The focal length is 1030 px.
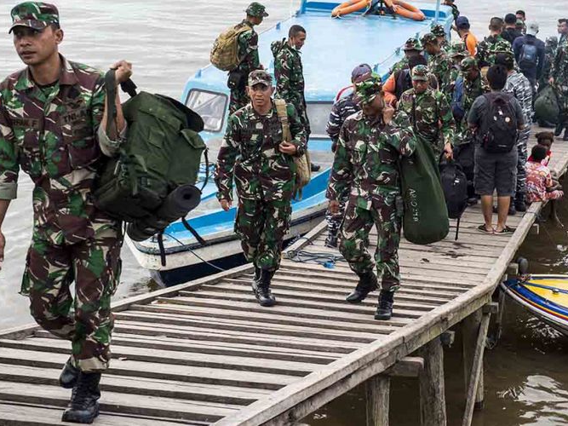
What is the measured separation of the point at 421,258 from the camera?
9.88 m

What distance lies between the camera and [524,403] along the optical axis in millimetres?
9739

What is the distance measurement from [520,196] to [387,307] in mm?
4267

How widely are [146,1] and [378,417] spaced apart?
106 ft

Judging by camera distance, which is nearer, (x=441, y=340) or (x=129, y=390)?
(x=129, y=390)

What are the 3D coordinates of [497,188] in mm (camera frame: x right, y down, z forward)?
(2155, -245, 10389)

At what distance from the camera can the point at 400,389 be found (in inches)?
390

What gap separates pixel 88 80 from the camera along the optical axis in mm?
4976

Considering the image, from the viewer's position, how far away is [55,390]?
569 cm

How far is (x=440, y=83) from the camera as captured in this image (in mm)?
11737

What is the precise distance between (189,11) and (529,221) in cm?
2604

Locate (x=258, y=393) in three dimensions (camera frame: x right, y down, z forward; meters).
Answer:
(-0.14, 1.01, 5.82)

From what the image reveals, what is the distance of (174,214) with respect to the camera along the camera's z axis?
16.4 ft

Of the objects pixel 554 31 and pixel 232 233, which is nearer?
pixel 232 233

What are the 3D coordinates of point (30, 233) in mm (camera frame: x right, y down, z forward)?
(-3866, 305, 15782)

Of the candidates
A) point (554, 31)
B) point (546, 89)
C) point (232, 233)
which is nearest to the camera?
point (232, 233)

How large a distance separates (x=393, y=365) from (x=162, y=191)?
2.87m

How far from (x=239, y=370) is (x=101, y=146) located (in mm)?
1968

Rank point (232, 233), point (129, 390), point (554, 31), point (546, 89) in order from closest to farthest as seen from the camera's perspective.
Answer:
point (129, 390), point (232, 233), point (546, 89), point (554, 31)

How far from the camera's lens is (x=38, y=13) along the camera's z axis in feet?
15.7

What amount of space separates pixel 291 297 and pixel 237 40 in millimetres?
4204

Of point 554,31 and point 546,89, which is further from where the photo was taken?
point 554,31

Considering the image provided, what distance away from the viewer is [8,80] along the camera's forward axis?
4973mm
